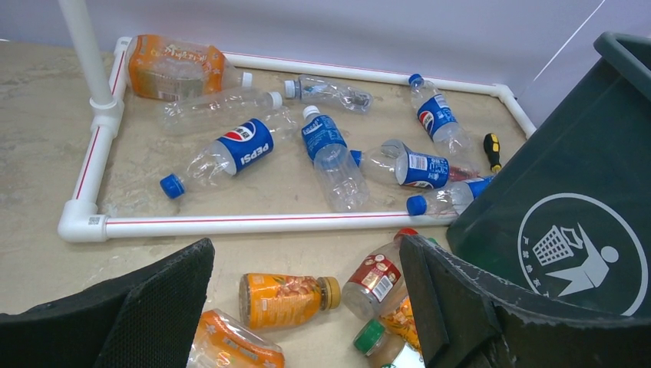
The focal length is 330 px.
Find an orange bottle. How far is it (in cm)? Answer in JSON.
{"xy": [284, 299], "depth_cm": 36.8}
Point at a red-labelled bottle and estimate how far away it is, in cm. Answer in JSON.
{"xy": [374, 280], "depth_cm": 41.7}
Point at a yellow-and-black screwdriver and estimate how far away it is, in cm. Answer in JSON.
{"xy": [491, 146], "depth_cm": 70.5}
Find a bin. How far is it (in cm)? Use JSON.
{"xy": [583, 192], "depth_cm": 32.2}
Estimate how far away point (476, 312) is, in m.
0.079
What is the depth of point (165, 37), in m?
0.568
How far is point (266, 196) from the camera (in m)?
0.511
